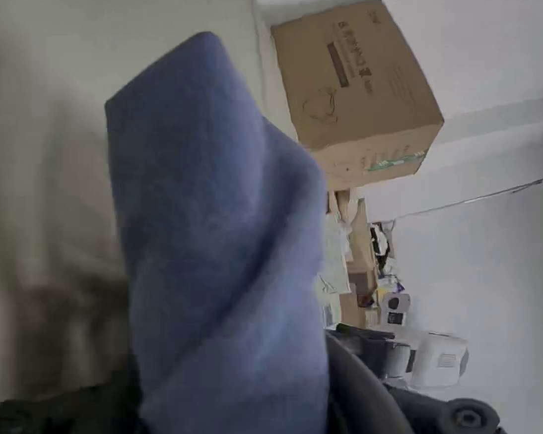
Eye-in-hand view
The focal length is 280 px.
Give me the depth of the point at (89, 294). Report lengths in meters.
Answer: 0.105m
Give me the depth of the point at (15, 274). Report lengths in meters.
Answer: 0.073m
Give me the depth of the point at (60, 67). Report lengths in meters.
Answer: 0.100m
